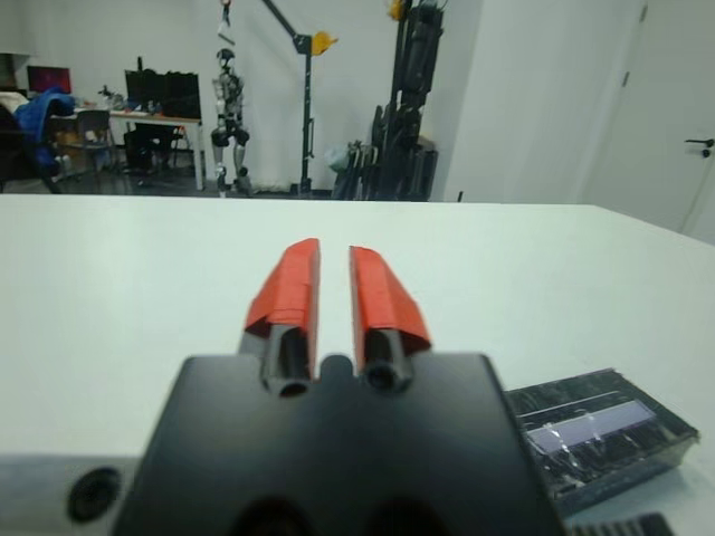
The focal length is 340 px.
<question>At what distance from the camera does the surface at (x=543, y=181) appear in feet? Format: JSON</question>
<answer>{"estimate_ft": 7.2}</answer>
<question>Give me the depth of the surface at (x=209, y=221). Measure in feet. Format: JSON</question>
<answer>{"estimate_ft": 1.6}</answer>
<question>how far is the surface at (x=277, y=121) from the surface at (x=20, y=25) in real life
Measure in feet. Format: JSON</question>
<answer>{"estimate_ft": 7.7}</answer>
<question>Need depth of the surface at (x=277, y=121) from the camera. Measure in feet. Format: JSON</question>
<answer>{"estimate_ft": 8.6}</answer>
